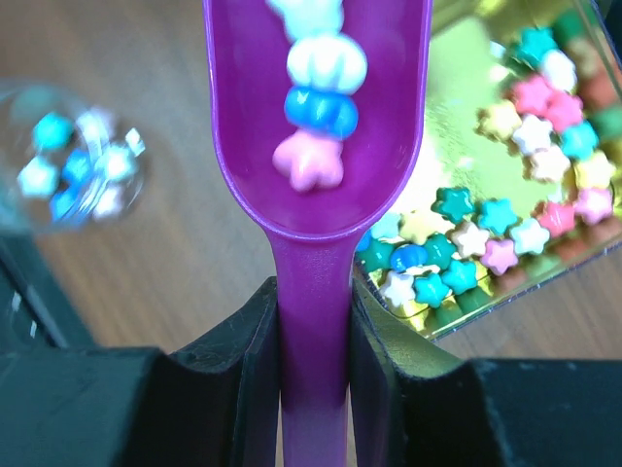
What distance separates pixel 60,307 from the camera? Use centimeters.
Pixel 60,307 sits about 27.7 cm away.
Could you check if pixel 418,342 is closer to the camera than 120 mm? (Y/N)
Y
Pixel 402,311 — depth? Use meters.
Somewhere near 0.251 m.
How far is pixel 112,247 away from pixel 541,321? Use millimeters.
Estimated: 309 mm.
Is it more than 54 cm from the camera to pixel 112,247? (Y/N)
N
